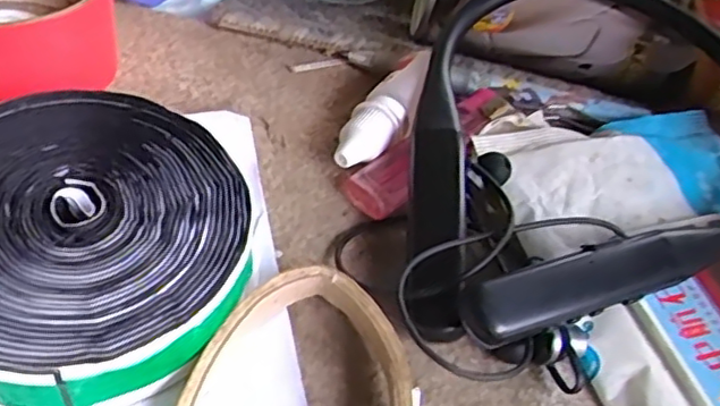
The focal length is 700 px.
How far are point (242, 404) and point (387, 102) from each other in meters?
0.12

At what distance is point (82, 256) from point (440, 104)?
0.14m

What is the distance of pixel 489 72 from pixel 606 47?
0.06m

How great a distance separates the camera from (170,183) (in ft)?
0.67

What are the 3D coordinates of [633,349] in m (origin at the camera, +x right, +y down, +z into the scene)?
(0.082, 0.044, 0.210)

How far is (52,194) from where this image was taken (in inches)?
7.59

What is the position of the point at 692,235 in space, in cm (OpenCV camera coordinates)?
(10.7, 1.1, 22.9)

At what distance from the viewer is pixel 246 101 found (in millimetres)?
270

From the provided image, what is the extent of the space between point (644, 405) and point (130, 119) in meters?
0.17

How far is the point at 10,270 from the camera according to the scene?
0.574 ft

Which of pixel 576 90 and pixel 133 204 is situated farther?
pixel 576 90

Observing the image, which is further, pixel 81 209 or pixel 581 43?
pixel 581 43

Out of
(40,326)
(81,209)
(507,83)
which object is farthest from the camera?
(507,83)

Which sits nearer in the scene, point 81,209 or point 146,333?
point 146,333

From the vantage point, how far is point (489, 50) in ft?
1.03

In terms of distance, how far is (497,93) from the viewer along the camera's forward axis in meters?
0.28

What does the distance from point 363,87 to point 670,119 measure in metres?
0.12

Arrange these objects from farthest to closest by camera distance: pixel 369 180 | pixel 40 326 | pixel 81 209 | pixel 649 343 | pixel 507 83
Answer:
pixel 507 83
pixel 369 180
pixel 649 343
pixel 81 209
pixel 40 326

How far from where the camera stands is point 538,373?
0.21 meters

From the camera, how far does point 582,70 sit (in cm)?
31.3

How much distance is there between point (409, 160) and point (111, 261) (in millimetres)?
105

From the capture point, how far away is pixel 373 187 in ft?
0.78

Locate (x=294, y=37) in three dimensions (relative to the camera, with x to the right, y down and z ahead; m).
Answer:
(-0.028, -0.069, 0.297)
